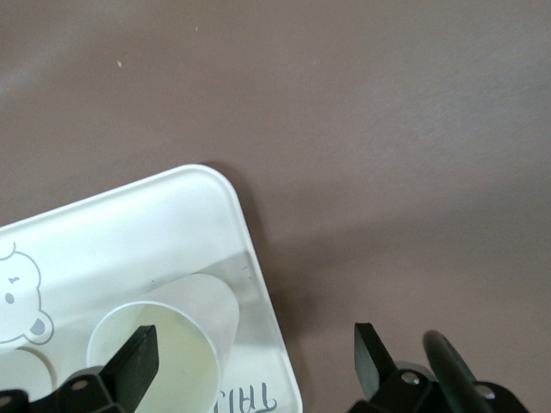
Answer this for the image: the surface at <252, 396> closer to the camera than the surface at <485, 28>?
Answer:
no
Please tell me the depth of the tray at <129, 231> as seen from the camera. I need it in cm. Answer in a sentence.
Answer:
Its depth is about 25.7 cm.
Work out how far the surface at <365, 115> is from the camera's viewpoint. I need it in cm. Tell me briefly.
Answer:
About 22.9 cm from the camera.
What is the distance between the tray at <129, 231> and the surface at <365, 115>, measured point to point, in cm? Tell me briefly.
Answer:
About 19.5 cm.
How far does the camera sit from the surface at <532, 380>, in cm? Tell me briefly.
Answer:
Looks like 23.2 cm.
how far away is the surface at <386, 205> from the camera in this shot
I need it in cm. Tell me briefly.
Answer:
23.3 cm or so.
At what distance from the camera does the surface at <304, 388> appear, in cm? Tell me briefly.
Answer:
25.5 cm from the camera.
